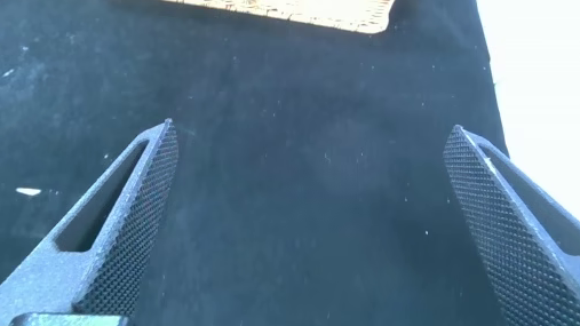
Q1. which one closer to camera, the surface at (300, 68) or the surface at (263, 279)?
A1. the surface at (263, 279)

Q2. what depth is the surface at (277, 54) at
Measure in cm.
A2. 44.8 centimetres

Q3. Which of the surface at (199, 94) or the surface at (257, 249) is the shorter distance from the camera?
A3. the surface at (257, 249)

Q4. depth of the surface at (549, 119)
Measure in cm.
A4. 40.8 centimetres

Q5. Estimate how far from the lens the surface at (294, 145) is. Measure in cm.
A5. 39.7 centimetres

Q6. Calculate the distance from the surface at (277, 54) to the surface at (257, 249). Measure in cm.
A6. 23.5 centimetres

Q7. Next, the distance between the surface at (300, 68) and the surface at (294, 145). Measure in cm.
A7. 10.5 centimetres

